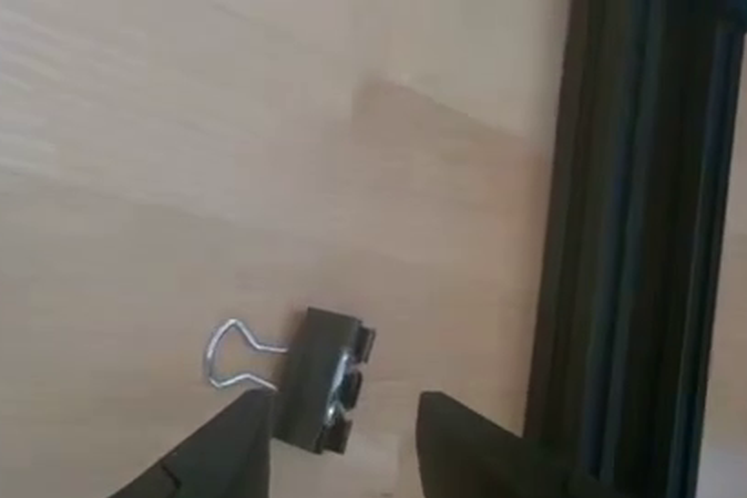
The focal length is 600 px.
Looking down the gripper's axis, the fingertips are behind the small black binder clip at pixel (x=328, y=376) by 0.030 m.
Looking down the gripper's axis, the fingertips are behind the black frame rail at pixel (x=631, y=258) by 0.090 m.
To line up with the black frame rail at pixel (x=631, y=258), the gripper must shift right.
